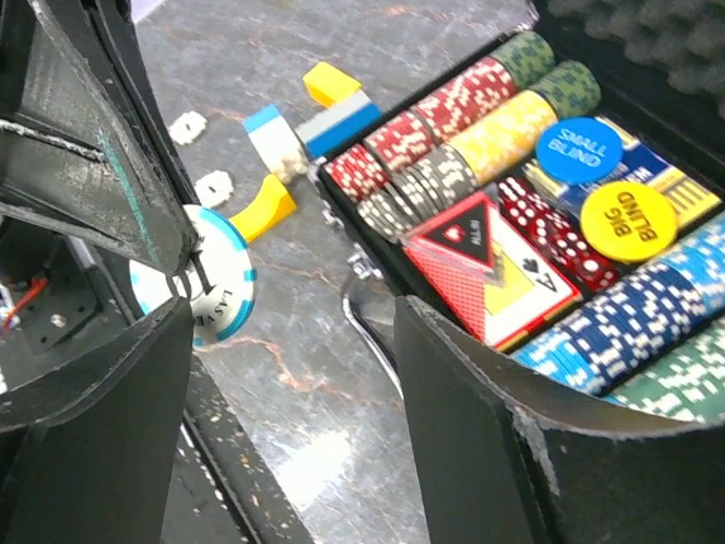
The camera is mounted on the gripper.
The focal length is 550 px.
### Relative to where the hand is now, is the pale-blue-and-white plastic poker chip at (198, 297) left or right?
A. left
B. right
A

